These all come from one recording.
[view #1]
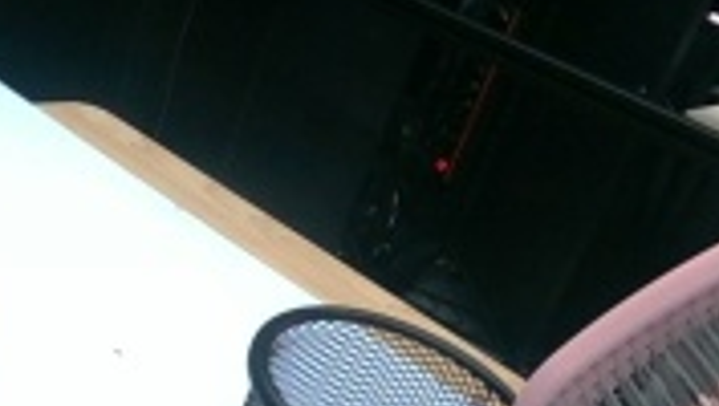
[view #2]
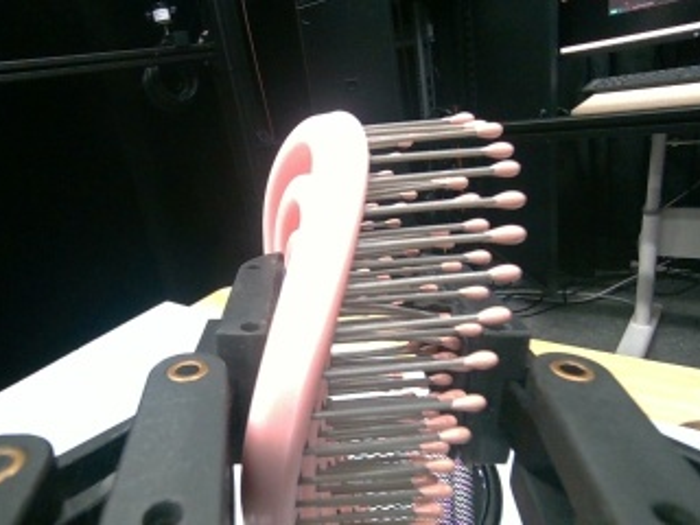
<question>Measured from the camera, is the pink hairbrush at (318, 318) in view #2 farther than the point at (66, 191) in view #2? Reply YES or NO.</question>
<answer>NO</answer>
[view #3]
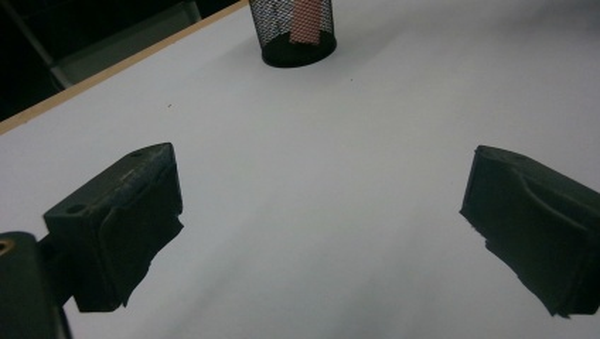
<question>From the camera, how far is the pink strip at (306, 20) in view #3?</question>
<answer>Approximately 1.0 ft.</answer>
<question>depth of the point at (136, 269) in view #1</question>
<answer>Roughly 1.5 ft from the viewpoint.</answer>
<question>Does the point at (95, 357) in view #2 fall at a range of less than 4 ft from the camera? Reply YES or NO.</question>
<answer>YES</answer>
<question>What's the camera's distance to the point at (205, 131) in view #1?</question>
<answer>Roughly 5.1 ft.</answer>
